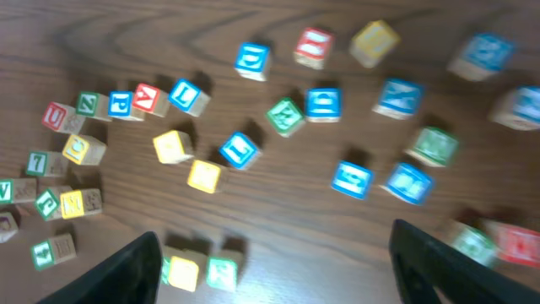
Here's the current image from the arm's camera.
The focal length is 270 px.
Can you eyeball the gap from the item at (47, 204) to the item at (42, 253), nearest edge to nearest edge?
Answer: Approximately 24 millimeters
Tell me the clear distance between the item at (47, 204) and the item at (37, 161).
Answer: Approximately 19 millimeters
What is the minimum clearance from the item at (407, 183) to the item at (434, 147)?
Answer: Approximately 9 millimeters
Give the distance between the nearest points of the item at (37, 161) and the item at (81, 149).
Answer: Approximately 24 millimeters
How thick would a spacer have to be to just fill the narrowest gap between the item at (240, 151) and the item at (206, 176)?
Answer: Approximately 11 millimeters
